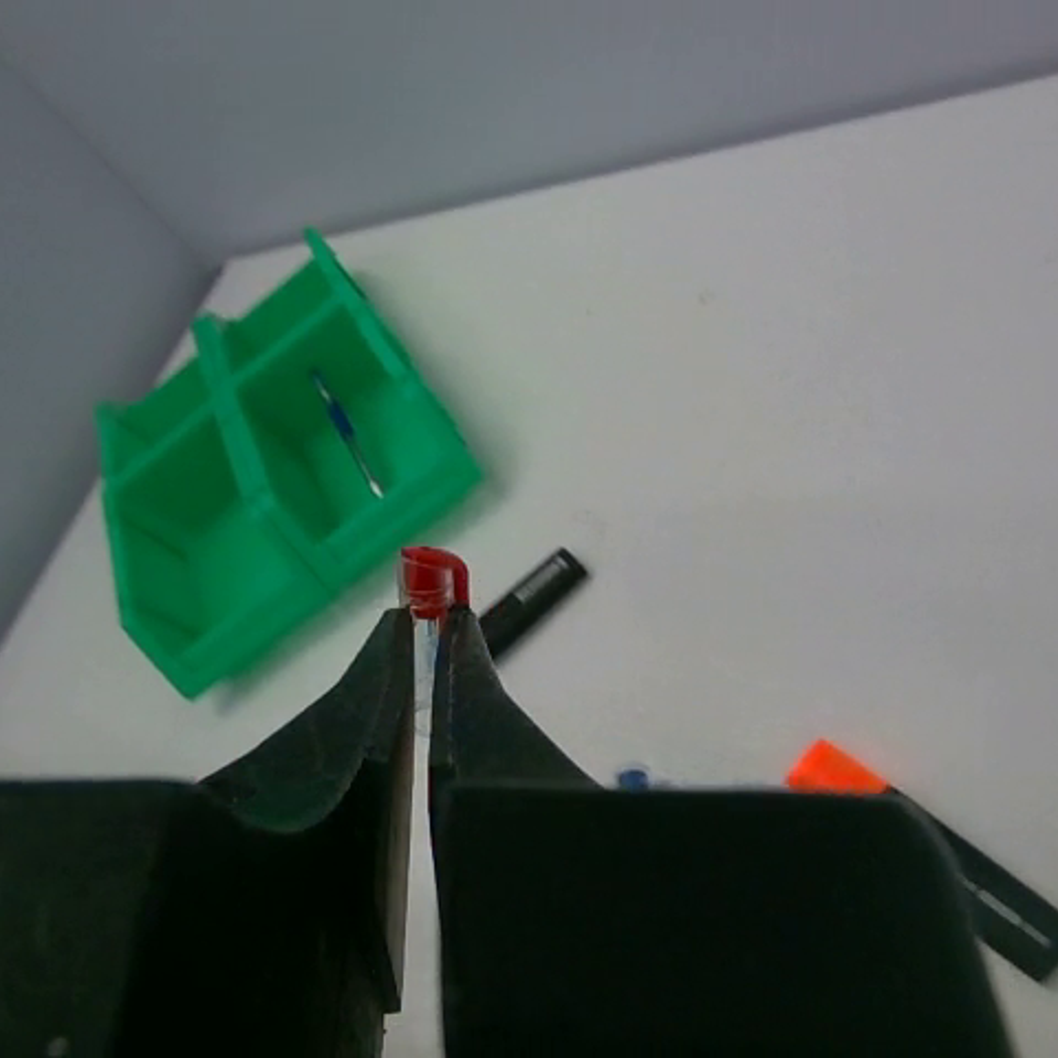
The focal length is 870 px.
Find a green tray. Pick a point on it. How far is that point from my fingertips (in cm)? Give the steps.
Where the fingertips would meet: at (430, 634), depth ≈ 14.9 cm
Green tray: at (265, 463), depth ≈ 56.1 cm
Ahead = object depth - fingertip depth = 56.1 - 14.9 = 41.2 cm
Right of the fingertips ≈ -12.3 cm
Down from the fingertips ≈ -5.7 cm
Distance = √(ahead² + right² + down²) = √(41.2² + (-12.3)² + (-5.7)²) = 43.4 cm
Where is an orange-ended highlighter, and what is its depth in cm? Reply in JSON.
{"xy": [1015, 920], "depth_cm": 29.2}
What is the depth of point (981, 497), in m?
0.39
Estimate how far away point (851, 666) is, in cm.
37.8
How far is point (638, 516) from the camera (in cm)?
48.1
